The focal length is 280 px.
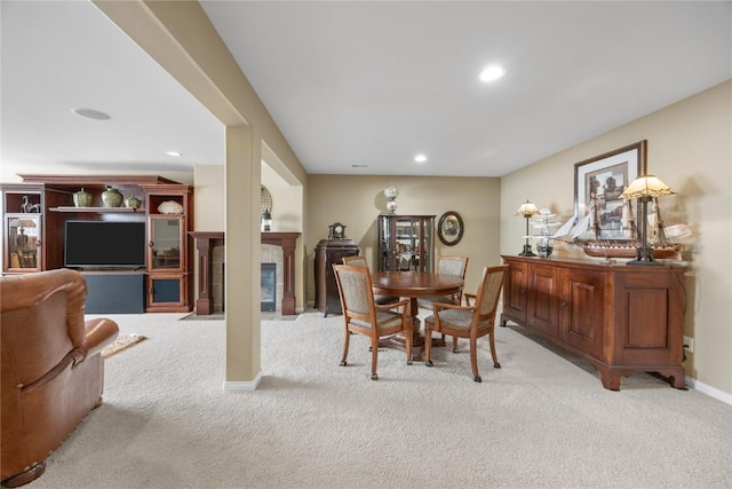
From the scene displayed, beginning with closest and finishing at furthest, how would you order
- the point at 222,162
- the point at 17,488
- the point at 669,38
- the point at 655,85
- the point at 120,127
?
the point at 17,488
the point at 669,38
the point at 655,85
the point at 120,127
the point at 222,162

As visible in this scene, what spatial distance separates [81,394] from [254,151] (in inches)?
76.9

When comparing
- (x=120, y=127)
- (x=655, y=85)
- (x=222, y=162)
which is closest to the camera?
(x=655, y=85)

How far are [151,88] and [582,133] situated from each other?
418 centimetres

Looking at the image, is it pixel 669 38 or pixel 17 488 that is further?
pixel 669 38

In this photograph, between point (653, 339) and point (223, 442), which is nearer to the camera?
point (223, 442)

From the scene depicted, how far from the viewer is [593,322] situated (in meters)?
2.41

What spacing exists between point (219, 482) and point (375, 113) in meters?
2.82

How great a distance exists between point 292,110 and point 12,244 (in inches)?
211

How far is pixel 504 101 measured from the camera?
7.87 ft

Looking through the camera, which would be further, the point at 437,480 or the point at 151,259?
the point at 151,259

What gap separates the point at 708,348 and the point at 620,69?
86.7 inches

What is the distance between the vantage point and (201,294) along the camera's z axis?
446 cm

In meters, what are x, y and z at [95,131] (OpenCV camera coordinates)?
(-2.97, -1.24, 3.12)

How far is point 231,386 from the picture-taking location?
2.17m

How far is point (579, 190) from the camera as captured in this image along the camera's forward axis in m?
3.42

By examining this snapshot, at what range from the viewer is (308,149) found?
374cm

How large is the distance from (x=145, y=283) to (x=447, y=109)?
5040 millimetres

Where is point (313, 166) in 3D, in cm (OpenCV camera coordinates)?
(-85, -127, 463)

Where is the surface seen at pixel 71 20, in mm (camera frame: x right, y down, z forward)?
(-1600, -1218, 1543)

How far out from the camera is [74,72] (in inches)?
80.1

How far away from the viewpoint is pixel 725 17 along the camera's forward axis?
1.50 m

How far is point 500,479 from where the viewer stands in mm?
1391
